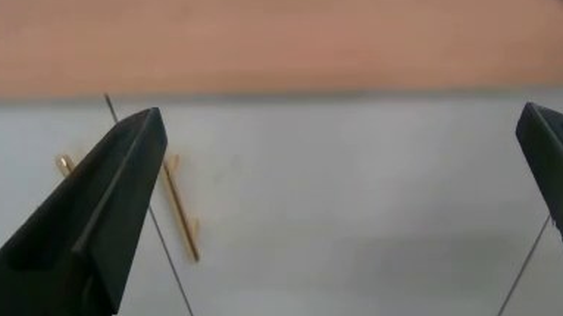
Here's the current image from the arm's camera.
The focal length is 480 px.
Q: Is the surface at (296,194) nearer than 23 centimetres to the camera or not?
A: no
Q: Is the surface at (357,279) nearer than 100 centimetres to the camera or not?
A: yes
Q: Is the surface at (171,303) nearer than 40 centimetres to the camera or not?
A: no
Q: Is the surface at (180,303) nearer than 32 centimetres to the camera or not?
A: no
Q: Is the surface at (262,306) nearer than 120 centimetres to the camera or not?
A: yes
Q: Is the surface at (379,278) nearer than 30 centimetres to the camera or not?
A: no
